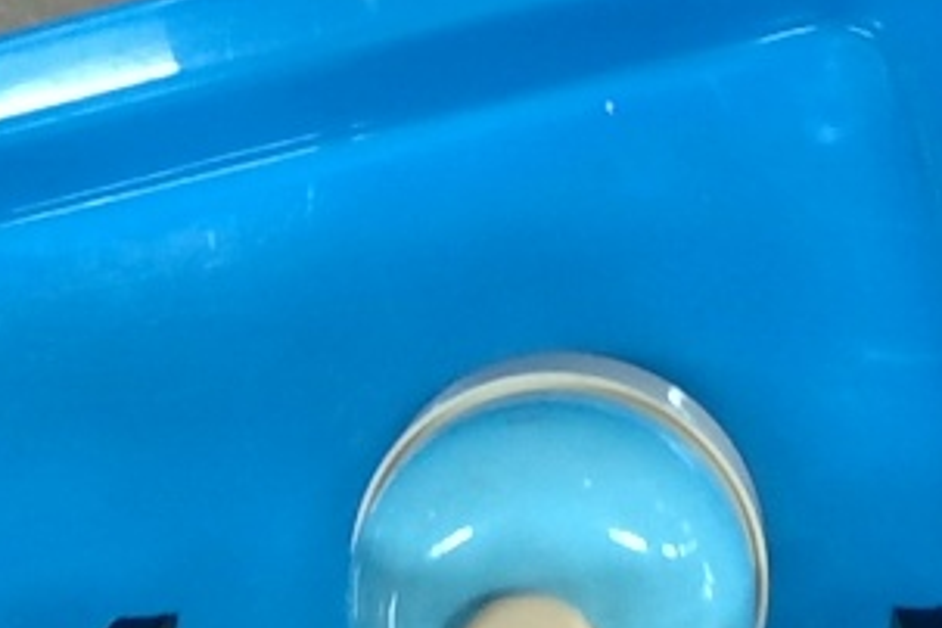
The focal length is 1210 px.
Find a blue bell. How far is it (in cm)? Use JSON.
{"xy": [554, 620], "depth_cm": 15.0}
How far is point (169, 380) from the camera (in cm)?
19.4
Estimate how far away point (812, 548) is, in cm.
18.8
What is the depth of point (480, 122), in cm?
18.8
